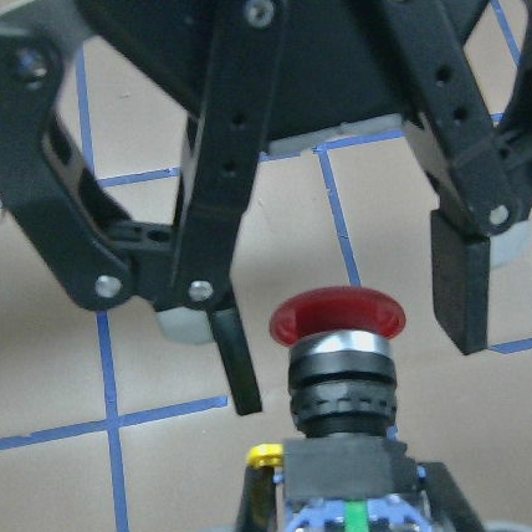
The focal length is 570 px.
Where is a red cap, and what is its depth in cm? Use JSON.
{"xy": [328, 308], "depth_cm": 17.0}
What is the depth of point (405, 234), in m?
0.567
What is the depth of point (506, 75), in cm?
63.3
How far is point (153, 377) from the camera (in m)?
0.516
